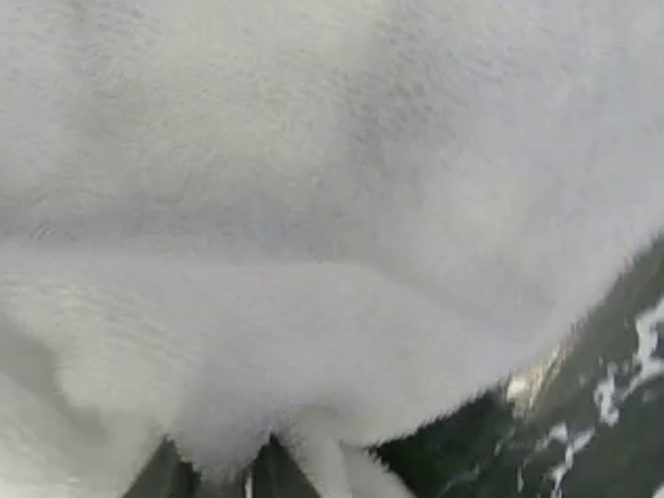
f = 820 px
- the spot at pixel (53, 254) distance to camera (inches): 5.8
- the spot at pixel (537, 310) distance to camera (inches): 6.4
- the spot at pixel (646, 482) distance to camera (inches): 7.6
